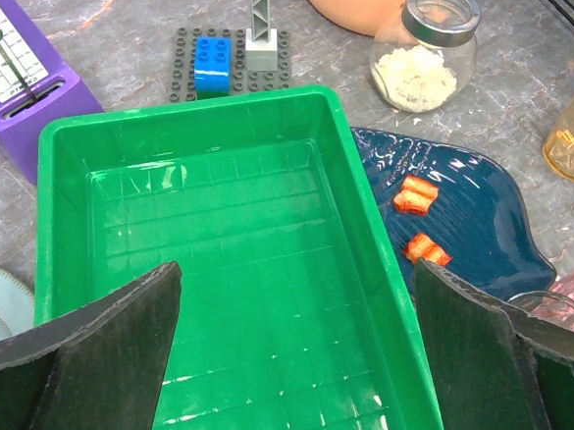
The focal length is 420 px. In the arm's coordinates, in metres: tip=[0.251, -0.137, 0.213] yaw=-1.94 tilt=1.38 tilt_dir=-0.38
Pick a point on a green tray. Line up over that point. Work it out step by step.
Green tray: at (217, 184)
Going straight down, the gripper lands at: (281, 370)
Error right in the image ≈ -0.063 m
Error up in the image ≈ 0.163 m
Image right, in the arm's axes = (cos(yaw), sin(yaw)) = (cos(-1.94), sin(-1.94)) = (-0.361, -0.933)
Image up, in the arm's axes = (-sin(yaw), cos(yaw)) = (0.933, -0.361)
Move = error right * image right + error up * image up = -0.063 * (-0.361, -0.933) + 0.163 * (0.933, -0.361) = (0.175, 0.000) m
Goal = tip + move = (0.251, -0.137) + (0.175, 0.000) = (0.426, -0.137) m
Distance to move = sqrt(0.175^2 + 0.000^2) = 0.175 m
Lined up before moving (within 0.02 m)? 0.175 >= 0.02, so no
